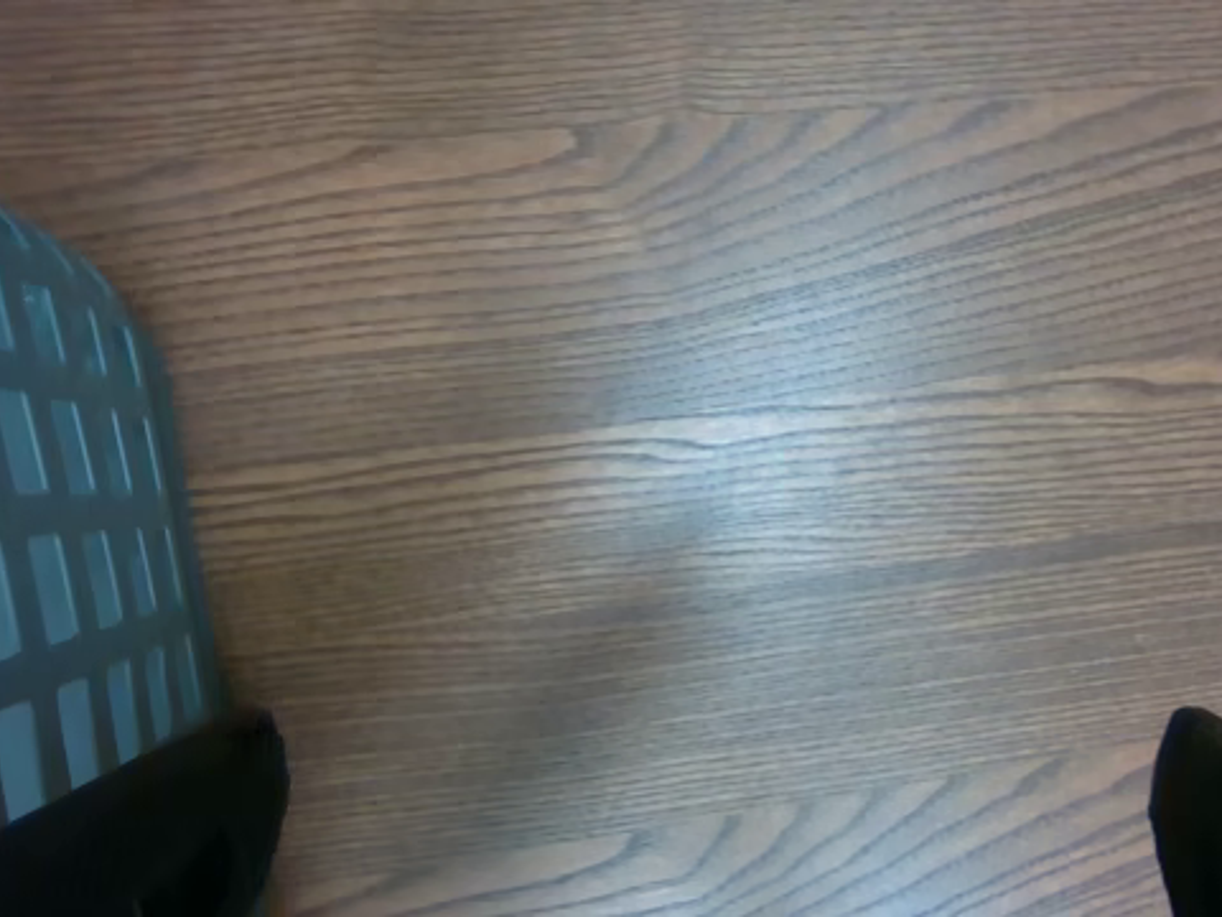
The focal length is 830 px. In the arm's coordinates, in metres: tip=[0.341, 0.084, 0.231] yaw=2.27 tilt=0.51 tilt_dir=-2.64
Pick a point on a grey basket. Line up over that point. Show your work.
Grey basket: pixel (49, 625)
Where the gripper would land: (636, 572)
Offset right in the picture ≈ -0.145 m
Offset up in the picture ≈ -0.002 m
Picture right, in the arm's axes = (cos(yaw), sin(yaw)) = (cos(2.27), sin(2.27)) = (-0.644, 0.765)
Picture up, in the arm's axes = (-sin(yaw), cos(yaw)) = (-0.765, -0.644)
Move = offset right · picture right + offset up · picture up = -0.145 · (-0.644, 0.765) + (-0.002) · (-0.765, -0.644) = (0.095, -0.110) m
Target = tip + move = (0.341, 0.084) + (0.095, -0.110) = (0.436, -0.026) m
Length of the move = √(0.095² + (-0.110)²) = 0.145 m
Lined up before moving (within 0.02 m)? 0.145 ≥ 0.02, so no
